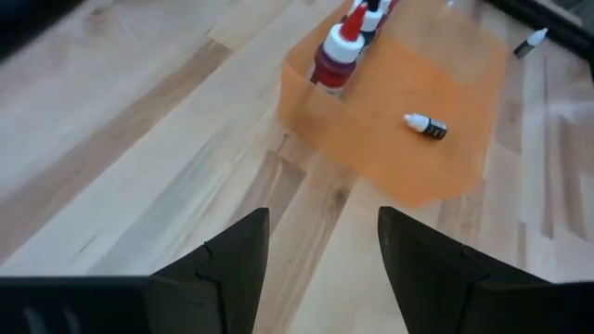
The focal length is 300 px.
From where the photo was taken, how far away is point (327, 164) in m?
0.285

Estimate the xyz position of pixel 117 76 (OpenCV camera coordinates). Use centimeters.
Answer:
(-16.2, -8.3, 26.5)

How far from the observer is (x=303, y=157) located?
0.281 m

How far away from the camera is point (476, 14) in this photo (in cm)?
54.6

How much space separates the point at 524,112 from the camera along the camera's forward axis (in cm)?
42.7

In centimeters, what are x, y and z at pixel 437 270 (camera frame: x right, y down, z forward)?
(3.1, 2.3, 6.7)

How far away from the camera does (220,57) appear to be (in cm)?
31.1

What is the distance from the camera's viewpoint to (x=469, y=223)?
0.299 metres

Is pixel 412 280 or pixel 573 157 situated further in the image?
pixel 573 157

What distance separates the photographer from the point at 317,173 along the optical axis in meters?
0.277

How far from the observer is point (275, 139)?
0.281m

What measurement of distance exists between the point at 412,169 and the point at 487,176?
6.19 inches

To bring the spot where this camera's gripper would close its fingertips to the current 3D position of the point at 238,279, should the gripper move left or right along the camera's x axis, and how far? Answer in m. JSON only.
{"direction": "left", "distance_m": 0.024}

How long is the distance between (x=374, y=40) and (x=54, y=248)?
0.402 meters

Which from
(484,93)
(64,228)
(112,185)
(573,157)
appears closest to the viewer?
(64,228)

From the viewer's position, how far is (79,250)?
7.64 inches

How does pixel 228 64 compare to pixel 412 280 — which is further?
pixel 228 64

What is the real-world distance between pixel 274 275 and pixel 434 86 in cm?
32.2

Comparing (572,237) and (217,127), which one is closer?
(217,127)

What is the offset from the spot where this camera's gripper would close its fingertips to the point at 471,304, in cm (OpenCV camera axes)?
(2.3, 0.7, -5.3)

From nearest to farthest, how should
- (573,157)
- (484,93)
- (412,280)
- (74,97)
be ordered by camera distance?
1. (412,280)
2. (74,97)
3. (484,93)
4. (573,157)

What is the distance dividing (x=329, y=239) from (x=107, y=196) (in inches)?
6.72

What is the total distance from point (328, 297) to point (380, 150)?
0.123 meters

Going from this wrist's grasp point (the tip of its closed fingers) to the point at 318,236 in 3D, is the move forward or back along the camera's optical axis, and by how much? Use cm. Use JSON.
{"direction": "forward", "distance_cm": 13.8}

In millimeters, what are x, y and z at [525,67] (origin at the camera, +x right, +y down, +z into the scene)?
(379, -172, 498)

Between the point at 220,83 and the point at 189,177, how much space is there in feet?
0.352

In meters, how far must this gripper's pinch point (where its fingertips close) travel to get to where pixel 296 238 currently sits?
0.137
